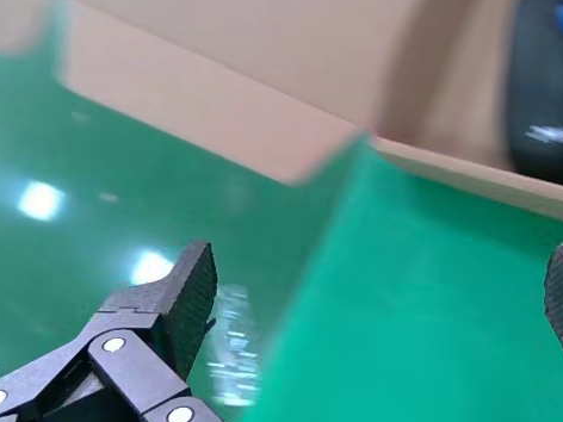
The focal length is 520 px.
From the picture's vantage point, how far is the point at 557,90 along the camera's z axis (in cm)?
24.2

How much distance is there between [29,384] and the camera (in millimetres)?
100

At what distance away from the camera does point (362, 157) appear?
0.335m

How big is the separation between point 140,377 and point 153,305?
2.7 cm

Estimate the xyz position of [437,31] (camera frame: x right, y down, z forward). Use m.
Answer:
(0.095, -0.110, 0.311)

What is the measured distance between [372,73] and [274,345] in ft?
0.622

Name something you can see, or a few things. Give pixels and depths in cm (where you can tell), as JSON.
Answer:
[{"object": "box", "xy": [558, 196]}, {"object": "mouse", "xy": [548, 107], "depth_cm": 24.4}]

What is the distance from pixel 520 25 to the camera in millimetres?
260

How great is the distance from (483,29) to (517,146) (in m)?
0.102

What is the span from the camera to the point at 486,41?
313mm

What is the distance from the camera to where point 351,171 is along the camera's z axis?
33.7cm

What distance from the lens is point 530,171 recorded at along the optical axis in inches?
9.95

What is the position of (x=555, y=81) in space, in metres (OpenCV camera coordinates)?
(0.135, -0.064, 0.243)

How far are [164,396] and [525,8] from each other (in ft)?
0.863

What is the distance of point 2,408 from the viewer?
0.094 metres
